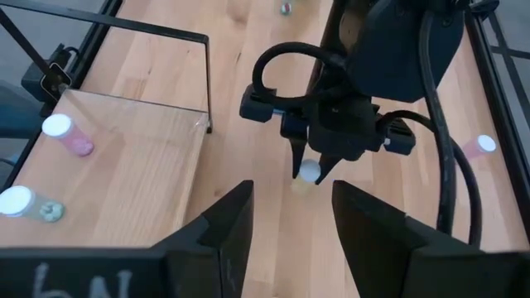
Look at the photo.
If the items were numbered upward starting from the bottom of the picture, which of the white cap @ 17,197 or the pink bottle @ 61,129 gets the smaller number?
the white cap
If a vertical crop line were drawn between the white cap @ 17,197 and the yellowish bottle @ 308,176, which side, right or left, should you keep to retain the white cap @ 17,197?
left
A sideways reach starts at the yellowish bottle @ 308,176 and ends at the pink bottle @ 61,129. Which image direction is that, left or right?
left
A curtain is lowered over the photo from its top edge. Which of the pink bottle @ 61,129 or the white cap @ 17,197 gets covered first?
the pink bottle
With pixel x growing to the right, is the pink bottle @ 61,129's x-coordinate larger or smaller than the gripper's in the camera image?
smaller
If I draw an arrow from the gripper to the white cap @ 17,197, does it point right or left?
left
